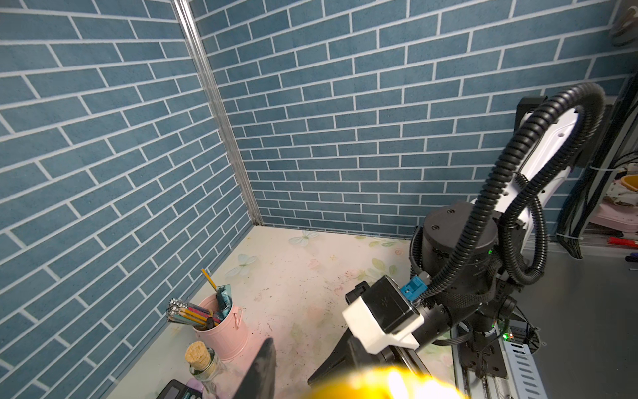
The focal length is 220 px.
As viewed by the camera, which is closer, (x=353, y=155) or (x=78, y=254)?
(x=78, y=254)

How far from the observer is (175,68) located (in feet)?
2.121

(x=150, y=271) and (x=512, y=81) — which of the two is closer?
(x=512, y=81)

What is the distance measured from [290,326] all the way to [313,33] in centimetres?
69.8

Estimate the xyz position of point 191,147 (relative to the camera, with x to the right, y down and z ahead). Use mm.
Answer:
(-384, -198, 714)

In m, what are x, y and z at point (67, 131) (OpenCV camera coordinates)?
(-0.493, -0.157, 0.450)

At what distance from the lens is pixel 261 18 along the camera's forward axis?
1.934ft

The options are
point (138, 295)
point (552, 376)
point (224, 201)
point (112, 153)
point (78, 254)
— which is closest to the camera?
point (552, 376)

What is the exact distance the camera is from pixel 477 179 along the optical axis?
0.617m

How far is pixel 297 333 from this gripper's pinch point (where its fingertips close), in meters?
0.502

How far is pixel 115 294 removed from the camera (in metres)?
0.542

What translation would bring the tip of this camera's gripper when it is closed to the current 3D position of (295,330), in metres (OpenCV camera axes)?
(-0.039, 0.220, 0.458)

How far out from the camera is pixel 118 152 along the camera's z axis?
0.532m

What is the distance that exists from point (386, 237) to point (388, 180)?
7.22 inches

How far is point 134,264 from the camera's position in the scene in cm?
58.0

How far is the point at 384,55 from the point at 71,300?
0.866 meters

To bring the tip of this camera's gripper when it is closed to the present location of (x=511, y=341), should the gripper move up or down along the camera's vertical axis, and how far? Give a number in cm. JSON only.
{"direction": "down", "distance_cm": 19.2}

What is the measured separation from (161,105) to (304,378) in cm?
73.7

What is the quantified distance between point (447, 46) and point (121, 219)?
84.9 cm

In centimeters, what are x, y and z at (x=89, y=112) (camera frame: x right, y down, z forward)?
(-47.8, -20.6, 48.0)

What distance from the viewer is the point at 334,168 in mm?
754

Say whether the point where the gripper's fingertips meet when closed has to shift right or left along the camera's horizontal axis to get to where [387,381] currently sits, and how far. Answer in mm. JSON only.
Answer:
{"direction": "right", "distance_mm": 61}

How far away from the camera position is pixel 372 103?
0.607 metres

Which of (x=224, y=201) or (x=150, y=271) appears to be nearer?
(x=150, y=271)

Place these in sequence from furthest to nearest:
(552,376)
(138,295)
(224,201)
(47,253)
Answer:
(224,201), (138,295), (47,253), (552,376)

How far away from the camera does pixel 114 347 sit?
545mm

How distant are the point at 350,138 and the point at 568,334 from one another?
640 millimetres
